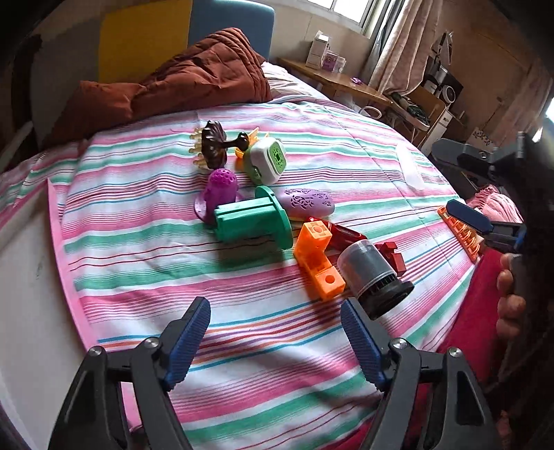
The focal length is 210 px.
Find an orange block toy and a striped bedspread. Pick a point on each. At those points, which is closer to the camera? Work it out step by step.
Orange block toy: pixel (314, 236), depth ≈ 17.9 cm
Striped bedspread: pixel (274, 377), depth ≈ 13.8 cm
Depths: 13.8 < 17.9
Closer to the camera: striped bedspread
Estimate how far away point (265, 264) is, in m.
0.196
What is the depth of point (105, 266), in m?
0.148
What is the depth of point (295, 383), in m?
0.137
